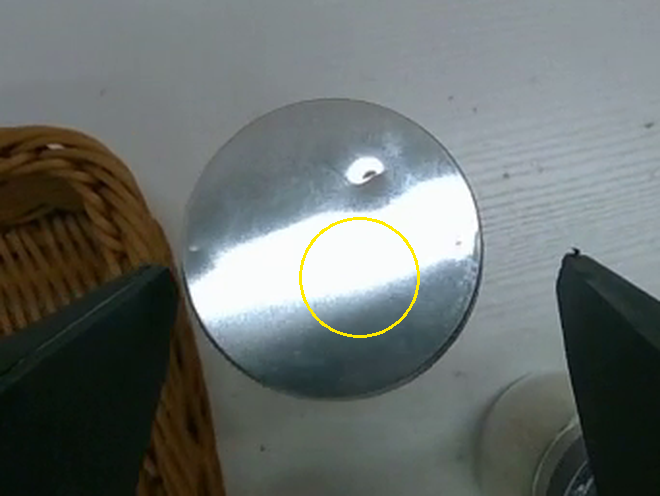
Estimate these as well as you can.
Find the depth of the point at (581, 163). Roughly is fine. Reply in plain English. Depth: 29cm.
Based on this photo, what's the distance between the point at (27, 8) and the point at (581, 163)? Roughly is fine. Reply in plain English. The distance is about 23cm.
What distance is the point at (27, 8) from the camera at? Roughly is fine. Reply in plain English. It's roughly 31cm from the lens.
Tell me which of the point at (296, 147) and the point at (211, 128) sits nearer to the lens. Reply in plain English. Looks like the point at (296, 147).
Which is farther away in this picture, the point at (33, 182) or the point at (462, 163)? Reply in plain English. the point at (462, 163)
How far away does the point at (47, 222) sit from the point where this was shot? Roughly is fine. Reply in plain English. About 29cm.
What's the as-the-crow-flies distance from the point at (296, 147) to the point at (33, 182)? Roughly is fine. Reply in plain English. Best guess: 13cm.
